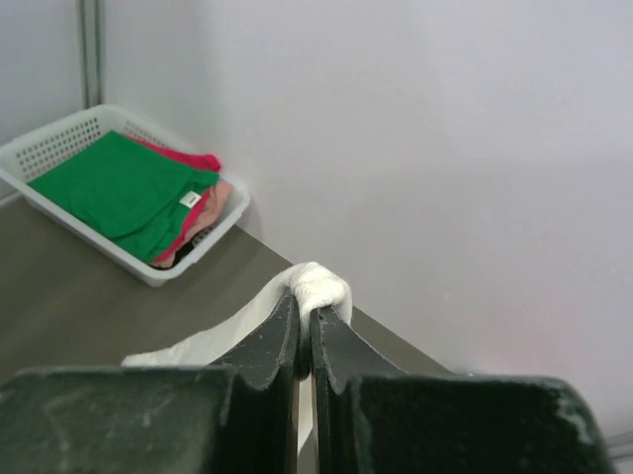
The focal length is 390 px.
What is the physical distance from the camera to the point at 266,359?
0.260 feet

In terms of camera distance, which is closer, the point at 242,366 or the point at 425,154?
the point at 242,366

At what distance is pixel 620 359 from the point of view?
613 millimetres

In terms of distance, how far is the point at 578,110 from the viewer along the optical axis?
1.437 feet

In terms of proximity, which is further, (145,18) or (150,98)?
(150,98)

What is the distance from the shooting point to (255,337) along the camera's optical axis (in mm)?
94

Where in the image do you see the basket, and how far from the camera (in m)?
[58,138], 0.671 m

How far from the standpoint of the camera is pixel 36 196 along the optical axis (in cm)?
57.2

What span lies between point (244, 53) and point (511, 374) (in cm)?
73.6

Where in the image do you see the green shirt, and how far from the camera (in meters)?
[119, 188], 0.670 meters

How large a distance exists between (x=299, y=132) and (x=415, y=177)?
7.75 inches

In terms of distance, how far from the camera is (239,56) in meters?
0.584

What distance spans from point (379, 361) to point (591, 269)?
602 mm

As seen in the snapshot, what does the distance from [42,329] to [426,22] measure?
2.186 feet

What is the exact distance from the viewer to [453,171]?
0.548 meters

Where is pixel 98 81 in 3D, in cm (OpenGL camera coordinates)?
(-41.5, 30.3, -72.9)

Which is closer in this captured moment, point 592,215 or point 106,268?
point 592,215

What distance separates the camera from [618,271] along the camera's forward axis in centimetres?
53.1

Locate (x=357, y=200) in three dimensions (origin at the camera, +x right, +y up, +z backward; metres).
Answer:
(0.069, 0.066, -0.651)
